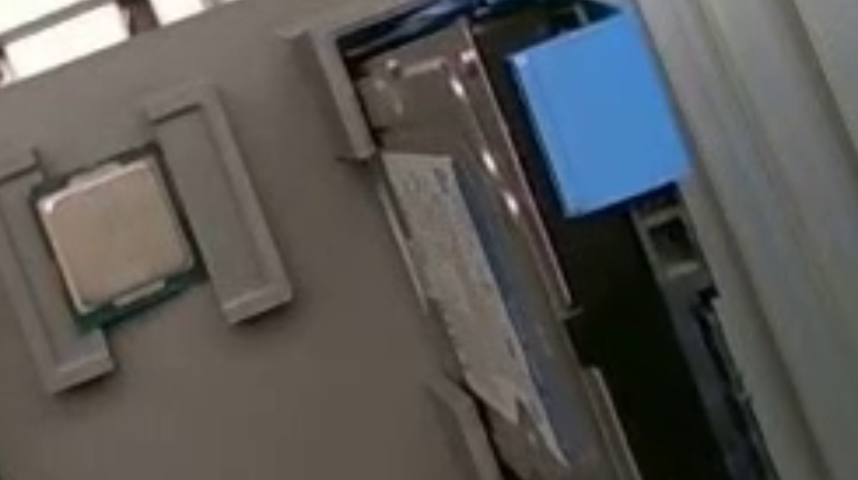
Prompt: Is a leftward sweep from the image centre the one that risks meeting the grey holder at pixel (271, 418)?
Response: yes

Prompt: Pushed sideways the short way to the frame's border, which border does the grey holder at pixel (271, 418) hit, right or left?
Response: left

